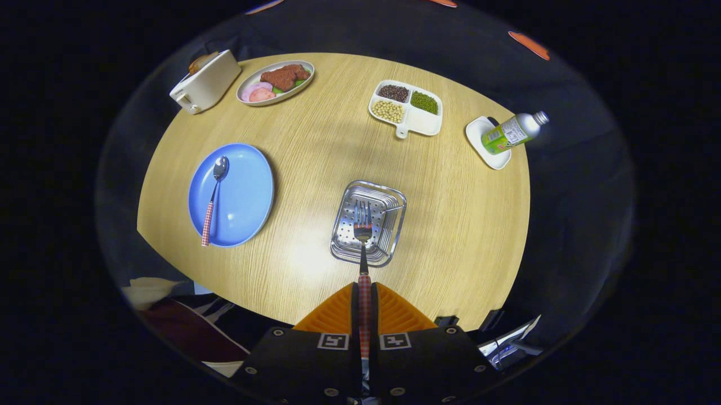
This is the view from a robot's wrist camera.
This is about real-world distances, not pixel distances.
- dist point (x=346, y=238) to point (x=243, y=283): 235 mm
- point (x=285, y=245) distance from lens: 293 mm
- point (x=243, y=244) depth: 282 mm
- point (x=276, y=139) / point (x=308, y=185) distance: 134 mm
